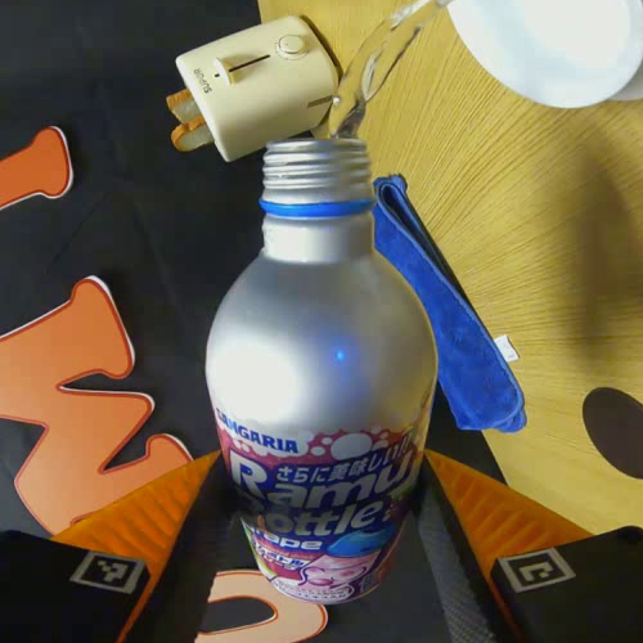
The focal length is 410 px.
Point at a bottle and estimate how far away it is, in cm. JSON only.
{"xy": [322, 359], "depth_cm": 8.6}
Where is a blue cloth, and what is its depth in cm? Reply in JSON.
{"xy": [476, 408], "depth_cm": 34.4}
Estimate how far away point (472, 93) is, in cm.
20.7
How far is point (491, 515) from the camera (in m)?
0.091
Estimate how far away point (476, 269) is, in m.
0.301
